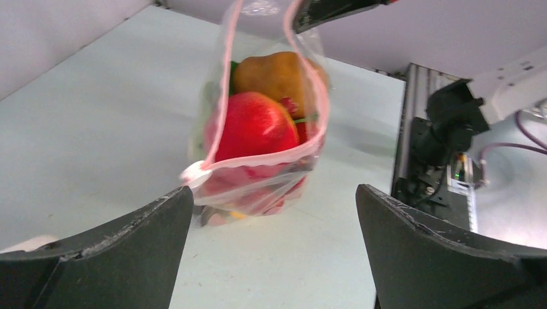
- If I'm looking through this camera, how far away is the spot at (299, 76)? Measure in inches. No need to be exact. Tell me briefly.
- In camera coordinates, the spot at (299, 76) has a depth of 10 inches.
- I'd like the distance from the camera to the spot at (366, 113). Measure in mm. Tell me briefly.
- The distance from the camera to the spot at (366, 113) is 594 millimetres.
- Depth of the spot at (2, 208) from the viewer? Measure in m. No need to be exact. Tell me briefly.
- The depth of the spot at (2, 208) is 0.40 metres.
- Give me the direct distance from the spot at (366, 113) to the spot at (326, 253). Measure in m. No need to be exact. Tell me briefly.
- The distance separating the spot at (366, 113) and the spot at (326, 253) is roughly 0.32 metres.
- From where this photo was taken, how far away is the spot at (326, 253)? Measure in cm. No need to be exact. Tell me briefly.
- The spot at (326, 253) lies at roughly 40 centimetres from the camera.
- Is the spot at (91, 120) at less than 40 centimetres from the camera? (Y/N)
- N
